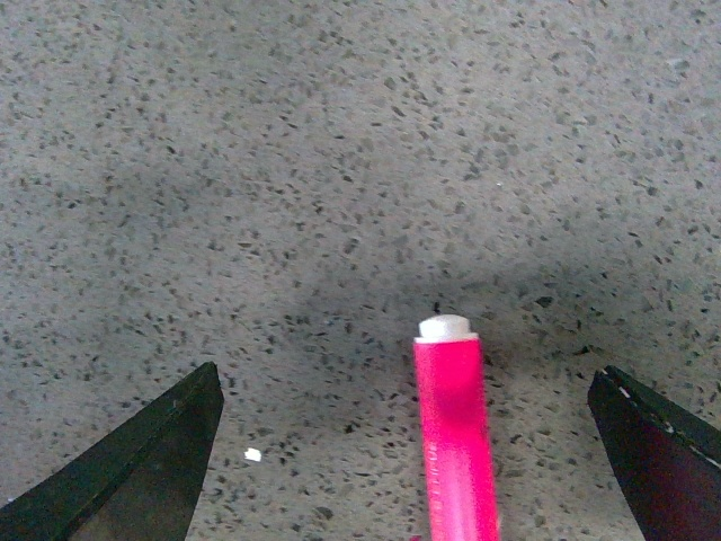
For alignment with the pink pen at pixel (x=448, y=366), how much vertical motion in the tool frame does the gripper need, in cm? The up/down offset of the pink pen at pixel (x=448, y=366) from the tool axis, in the tool frame, is 0.1 centimeters up.
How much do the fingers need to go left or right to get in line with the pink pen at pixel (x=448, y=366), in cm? Seen from the wrist camera, the pink pen at pixel (x=448, y=366) is offset from the fingertips by 1.2 centimeters right.
